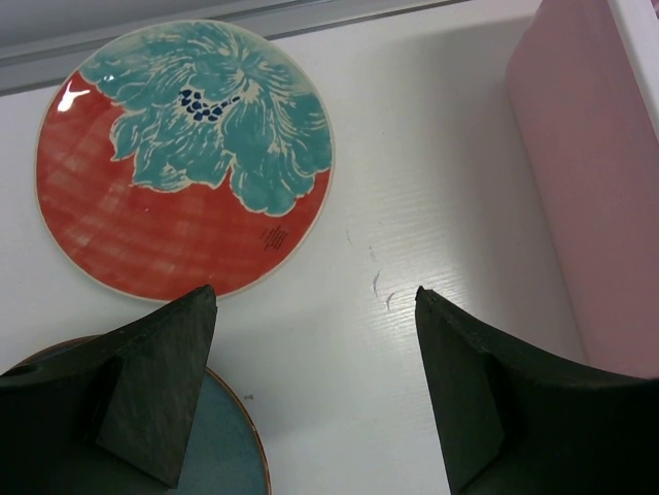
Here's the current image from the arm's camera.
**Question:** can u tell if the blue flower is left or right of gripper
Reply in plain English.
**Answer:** I'm going with left.

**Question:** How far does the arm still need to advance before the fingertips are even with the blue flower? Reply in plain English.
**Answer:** 18.9 centimeters along the approach axis.

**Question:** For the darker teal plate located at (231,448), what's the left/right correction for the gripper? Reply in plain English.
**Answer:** Around 6.1 centimeters to the left.

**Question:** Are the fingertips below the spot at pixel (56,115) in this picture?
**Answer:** Yes.

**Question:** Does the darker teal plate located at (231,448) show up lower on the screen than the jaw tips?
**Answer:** Yes.

